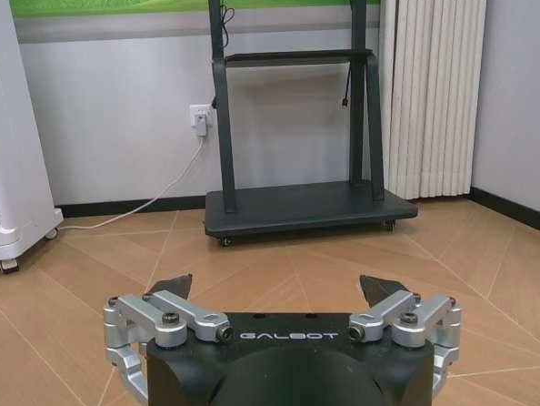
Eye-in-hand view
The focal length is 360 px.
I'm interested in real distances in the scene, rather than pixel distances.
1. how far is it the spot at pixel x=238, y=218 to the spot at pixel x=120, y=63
About 0.78 metres, straight-line.
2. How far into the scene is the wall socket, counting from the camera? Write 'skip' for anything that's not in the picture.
It's 1.41 metres away.
